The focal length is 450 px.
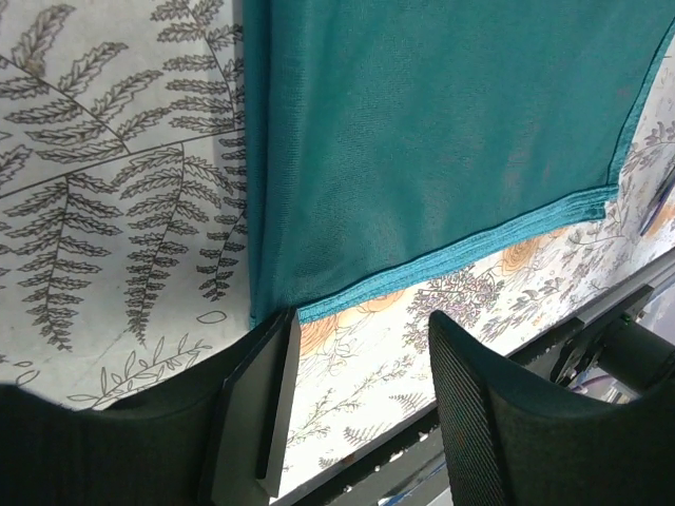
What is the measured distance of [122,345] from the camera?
0.406 ft

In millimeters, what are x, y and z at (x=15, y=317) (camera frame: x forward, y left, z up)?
(104, 71, -14)

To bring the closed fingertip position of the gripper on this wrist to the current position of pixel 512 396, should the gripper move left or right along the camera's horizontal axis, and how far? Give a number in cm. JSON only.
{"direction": "right", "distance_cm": 2.1}

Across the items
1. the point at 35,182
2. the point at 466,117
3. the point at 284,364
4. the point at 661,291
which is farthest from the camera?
the point at 661,291

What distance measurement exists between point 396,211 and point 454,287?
0.076 meters

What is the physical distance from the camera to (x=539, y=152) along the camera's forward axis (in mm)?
206

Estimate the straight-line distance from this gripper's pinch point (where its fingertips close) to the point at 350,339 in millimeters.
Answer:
44

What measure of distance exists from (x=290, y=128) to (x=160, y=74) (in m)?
0.032

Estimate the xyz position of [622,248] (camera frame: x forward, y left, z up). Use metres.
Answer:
(0.377, -0.248, 0.004)

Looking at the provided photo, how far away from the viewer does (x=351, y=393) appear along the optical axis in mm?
213

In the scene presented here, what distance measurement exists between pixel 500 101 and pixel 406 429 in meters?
0.206

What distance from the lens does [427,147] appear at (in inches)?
6.20

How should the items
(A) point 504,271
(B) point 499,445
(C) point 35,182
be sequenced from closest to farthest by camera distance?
(B) point 499,445, (C) point 35,182, (A) point 504,271

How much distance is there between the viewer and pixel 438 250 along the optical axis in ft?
0.635

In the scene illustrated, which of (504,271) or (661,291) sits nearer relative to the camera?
(504,271)

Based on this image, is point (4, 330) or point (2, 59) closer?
point (2, 59)

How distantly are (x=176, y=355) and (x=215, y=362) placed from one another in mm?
45

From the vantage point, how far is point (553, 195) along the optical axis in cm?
23.5

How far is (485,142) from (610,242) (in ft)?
0.774

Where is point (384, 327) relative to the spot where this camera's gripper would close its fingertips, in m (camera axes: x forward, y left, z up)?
(0.052, -0.014, -0.013)

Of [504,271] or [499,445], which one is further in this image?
[504,271]

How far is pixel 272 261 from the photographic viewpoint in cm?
13.7

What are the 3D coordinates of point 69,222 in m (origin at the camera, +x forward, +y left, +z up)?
(0.101, 0.057, 0.006)

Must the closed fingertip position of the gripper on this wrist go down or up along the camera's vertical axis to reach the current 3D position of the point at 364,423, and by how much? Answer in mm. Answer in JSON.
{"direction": "down", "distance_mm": 69}

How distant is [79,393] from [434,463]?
0.961 feet

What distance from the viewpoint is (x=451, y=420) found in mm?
100

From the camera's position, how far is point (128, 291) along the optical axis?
117 millimetres
